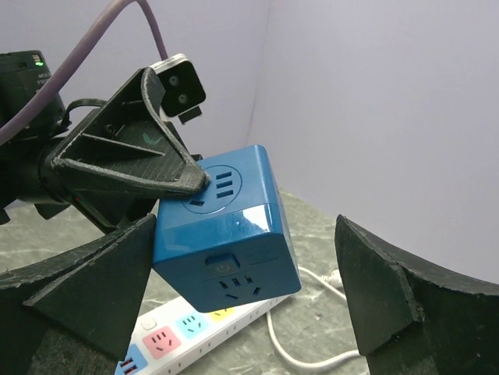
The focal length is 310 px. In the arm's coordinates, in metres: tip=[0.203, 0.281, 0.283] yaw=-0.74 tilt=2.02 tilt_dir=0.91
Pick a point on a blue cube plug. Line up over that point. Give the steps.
Blue cube plug: pixel (224, 253)
Spot straight below the gripper: (244, 224)
Gap right in the picture ≈ -0.007 m
Gap up in the picture ≈ -0.021 m
Picture right, in the arm's axes = (cos(yaw), sin(yaw)) = (cos(-0.74), sin(-0.74)) = (0.738, -0.674)
Picture up, in the arm's axes = (-sin(yaw), cos(yaw)) = (0.674, 0.738)
Move = gap right × picture right + gap up × picture up = -0.007 × (0.738, -0.674) + (-0.021) × (0.674, 0.738) = (-0.019, -0.011) m
Target = tip + move = (0.203, 0.281) + (-0.019, -0.011) = (0.184, 0.270) m
Length of the move = √((-0.019)² + (-0.011)²) = 0.022 m
Lined up already (within 0.02 m)? 0.022 ≥ 0.02, so no
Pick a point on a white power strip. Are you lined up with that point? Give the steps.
White power strip: pixel (174, 335)
Spot straight below the gripper: (244, 224)
Gap right in the picture ≈ -0.056 m
Gap up in the picture ≈ 0.131 m, after correcting for the viewing angle (in raw pixels, the point is below the landing spot)
Picture right, in the arm's axes = (cos(yaw), sin(yaw)) = (cos(-0.74), sin(-0.74)) = (0.738, -0.674)
Picture up, in the arm's axes = (-sin(yaw), cos(yaw)) = (0.674, 0.738)
Move = gap right × picture right + gap up × picture up = -0.056 × (0.738, -0.674) + 0.131 × (0.674, 0.738) = (0.047, 0.134) m
Target = tip + move = (0.203, 0.281) + (0.047, 0.134) = (0.250, 0.415) m
Length of the move = √(0.047² + 0.134²) = 0.142 m
Lined up (within 0.02 m)? 0.142 ≥ 0.02, so no
